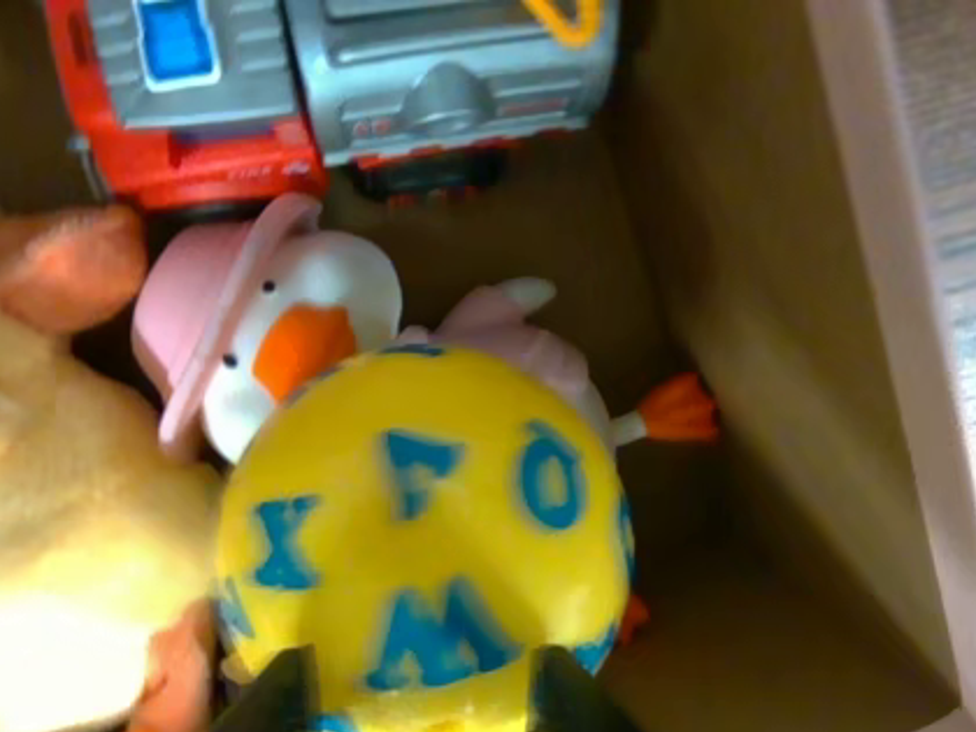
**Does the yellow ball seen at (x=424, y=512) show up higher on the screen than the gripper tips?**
Yes

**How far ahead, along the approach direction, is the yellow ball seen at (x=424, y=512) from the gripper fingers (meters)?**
0.01 meters

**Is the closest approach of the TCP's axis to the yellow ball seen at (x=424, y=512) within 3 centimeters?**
Yes

